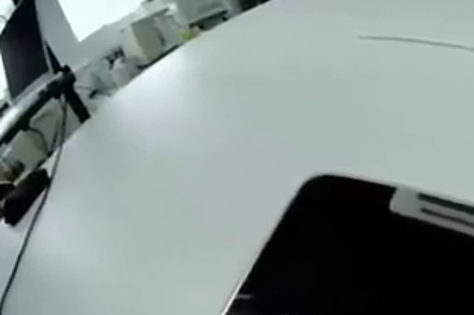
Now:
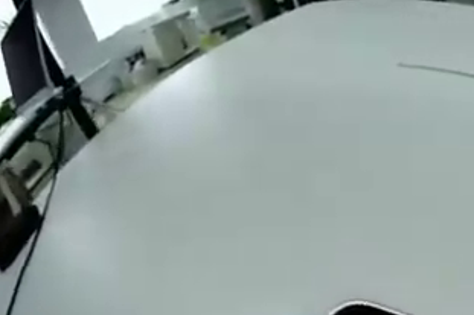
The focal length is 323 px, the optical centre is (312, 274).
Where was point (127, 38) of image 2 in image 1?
[106, 38]
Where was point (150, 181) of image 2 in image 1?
[155, 132]
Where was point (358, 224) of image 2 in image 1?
[326, 135]
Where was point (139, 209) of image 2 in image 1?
[148, 150]
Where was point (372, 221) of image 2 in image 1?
[336, 132]
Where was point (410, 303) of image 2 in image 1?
[366, 175]
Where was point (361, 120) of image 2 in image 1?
[329, 75]
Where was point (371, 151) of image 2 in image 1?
[336, 93]
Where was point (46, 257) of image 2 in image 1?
[59, 202]
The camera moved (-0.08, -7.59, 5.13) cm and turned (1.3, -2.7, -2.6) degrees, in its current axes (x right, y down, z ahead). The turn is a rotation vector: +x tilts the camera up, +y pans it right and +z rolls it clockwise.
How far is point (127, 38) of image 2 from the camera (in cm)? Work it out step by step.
Match in image 1: (106, 38)
Lens distortion: too large to triangulate
Estimated depth ≈ 312.1 cm
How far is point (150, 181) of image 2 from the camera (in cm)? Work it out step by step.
Match in image 1: (155, 132)
Lens distortion: too large to triangulate
Estimated depth ≈ 27.9 cm
